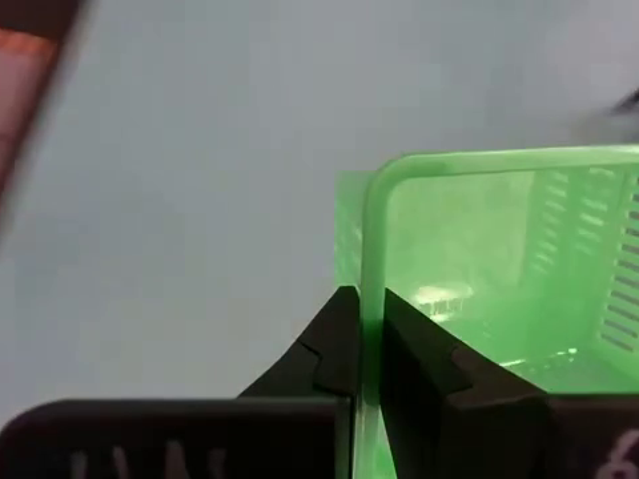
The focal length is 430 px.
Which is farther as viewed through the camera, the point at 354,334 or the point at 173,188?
the point at 173,188

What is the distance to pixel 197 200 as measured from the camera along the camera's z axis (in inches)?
12.37

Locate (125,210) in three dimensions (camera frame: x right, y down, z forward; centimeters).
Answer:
(-13.7, -2.0, 31.1)

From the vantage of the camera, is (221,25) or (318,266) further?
(221,25)

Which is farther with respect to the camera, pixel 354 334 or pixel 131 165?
pixel 131 165

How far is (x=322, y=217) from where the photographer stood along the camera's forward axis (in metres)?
0.314

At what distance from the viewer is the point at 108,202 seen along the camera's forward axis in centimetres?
31.2

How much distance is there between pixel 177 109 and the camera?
332 millimetres

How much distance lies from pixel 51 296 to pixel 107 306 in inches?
1.51

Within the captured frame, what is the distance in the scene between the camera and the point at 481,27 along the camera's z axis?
0.359 meters

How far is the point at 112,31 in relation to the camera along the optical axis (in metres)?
0.348

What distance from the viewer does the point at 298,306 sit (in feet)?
0.976

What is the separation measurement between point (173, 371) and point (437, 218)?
206mm

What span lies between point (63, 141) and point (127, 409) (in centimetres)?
34.5

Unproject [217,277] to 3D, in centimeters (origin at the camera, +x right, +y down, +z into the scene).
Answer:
(-7.0, 2.6, 30.1)

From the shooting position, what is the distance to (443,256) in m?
0.171

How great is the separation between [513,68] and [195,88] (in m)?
0.257

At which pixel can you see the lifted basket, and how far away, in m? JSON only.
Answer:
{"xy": [547, 281], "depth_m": 0.182}
